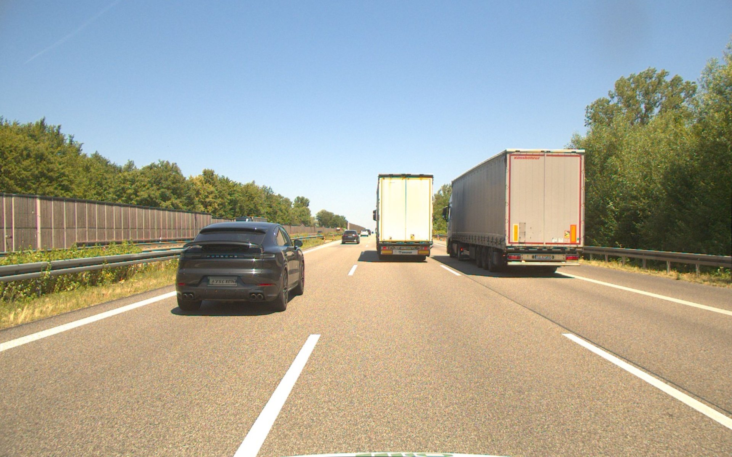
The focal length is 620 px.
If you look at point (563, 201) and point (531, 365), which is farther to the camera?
point (563, 201)

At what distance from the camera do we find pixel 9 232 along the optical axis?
46.6m

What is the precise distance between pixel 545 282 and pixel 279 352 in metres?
12.2

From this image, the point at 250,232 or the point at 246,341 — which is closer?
the point at 246,341

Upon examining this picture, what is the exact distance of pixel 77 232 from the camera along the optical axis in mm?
55217

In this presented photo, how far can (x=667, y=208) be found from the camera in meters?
27.1

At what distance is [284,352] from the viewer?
302 inches

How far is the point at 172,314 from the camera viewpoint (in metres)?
9.04

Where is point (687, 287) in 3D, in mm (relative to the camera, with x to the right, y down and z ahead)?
(8311, 1583, 16208)

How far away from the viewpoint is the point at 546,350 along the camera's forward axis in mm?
7891

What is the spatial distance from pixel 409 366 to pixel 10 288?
30.2 ft

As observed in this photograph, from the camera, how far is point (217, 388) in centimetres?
601

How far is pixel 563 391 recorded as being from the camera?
230 inches

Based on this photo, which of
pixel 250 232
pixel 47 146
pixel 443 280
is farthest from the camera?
pixel 47 146

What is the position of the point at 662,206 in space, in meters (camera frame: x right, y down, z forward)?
(13.05, -0.76, 27.70)

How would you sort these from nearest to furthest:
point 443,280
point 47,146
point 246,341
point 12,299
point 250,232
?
point 246,341
point 250,232
point 12,299
point 443,280
point 47,146

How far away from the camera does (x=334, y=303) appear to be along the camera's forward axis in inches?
503

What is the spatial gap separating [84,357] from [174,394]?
2.36m

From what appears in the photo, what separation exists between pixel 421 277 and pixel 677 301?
27.7ft

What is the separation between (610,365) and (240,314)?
5.33 metres

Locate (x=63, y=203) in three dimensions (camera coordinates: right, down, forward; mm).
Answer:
(-26459, -1776, 52878)

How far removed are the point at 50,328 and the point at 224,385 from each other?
503 cm

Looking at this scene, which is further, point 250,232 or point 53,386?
point 250,232
